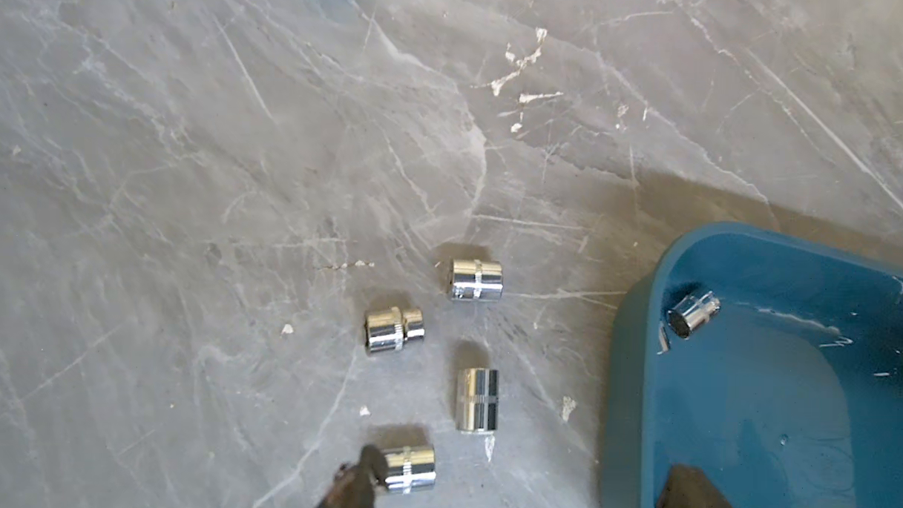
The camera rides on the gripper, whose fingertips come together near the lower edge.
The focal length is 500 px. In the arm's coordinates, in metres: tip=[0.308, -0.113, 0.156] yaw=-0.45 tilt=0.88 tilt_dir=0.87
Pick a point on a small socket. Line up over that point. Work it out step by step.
Small socket: at (390, 326)
Where the gripper would land: (424, 452)
Offset right in the picture ≈ -0.019 m
Offset up in the picture ≈ 0.049 m
Picture right, in the arm's axes = (cos(yaw), sin(yaw)) = (cos(-0.45), sin(-0.45)) = (0.900, -0.435)
Picture up, in the arm's axes = (-sin(yaw), cos(yaw)) = (0.435, 0.900)
Move = offset right * picture right + offset up * picture up = -0.019 * (0.900, -0.435) + 0.049 * (0.435, 0.900) = (0.004, 0.052) m
Goal = tip + move = (0.308, -0.113) + (0.004, 0.052) = (0.312, -0.061) m
Distance to move = sqrt(0.004^2 + 0.052^2) = 0.052 m
Already lined up (within 0.02 m)? 0.052 >= 0.02, so no
